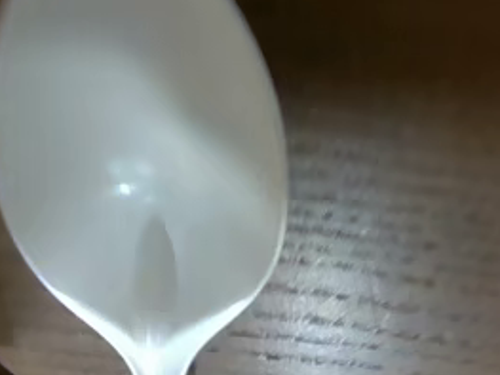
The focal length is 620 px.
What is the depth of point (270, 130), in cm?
8.6
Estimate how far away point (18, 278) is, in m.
0.100
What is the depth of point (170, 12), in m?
0.077
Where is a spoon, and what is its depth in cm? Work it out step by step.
Pixel: (135, 145)
Opposite edges: (30, 263), (283, 141)
Apparent size = √((283 - 30)² + (263 - 141)²) = 281 px
True size ≈ 4.2 cm
Distance = focal length × true size / apparent size = 620 × 4.2 / 281 = 9.3 cm
